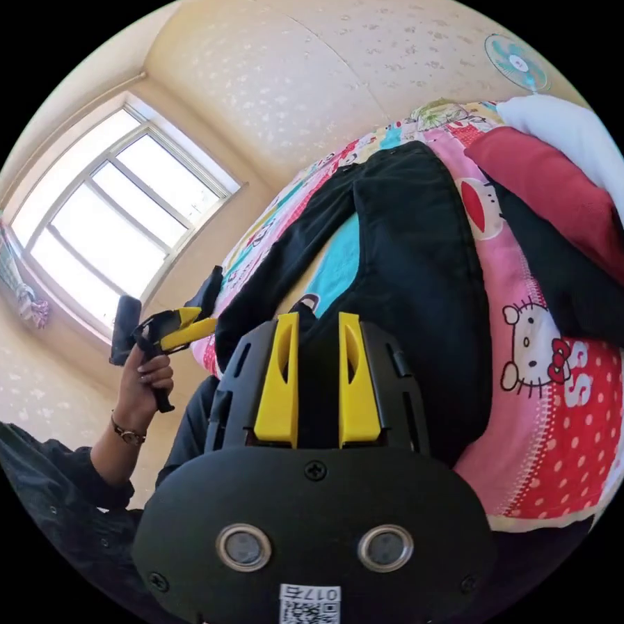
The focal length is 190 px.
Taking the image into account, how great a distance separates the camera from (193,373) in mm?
1693

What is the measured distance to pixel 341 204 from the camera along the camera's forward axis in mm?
543

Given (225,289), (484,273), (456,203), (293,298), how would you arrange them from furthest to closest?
(225,289), (293,298), (456,203), (484,273)

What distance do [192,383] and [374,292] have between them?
82.08 inches

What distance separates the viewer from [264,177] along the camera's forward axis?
7.267ft

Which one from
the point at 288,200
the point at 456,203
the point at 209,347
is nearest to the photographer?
the point at 456,203

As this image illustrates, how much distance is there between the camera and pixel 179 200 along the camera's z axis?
1806mm

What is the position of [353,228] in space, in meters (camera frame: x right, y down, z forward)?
(0.108, -0.219, 0.473)

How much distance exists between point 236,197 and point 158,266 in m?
1.198

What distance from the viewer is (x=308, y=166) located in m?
1.886

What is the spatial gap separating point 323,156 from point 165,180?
1.897 meters

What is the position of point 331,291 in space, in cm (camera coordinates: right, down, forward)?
(3.9, -4.2, 38.4)

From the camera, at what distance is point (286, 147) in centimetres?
175.8

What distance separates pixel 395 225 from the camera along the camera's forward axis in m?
0.346

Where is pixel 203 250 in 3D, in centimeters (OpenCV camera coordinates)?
(-114.6, -66.2, 180.7)

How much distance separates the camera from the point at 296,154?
1.794 metres

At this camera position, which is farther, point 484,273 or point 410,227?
point 410,227

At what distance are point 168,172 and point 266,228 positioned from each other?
1.989 metres

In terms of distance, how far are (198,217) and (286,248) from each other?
2148 millimetres

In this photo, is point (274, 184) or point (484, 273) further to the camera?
point (274, 184)

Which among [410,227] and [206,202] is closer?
[410,227]

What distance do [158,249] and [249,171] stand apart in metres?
1.497

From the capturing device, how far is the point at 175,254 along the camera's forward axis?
65.11 inches
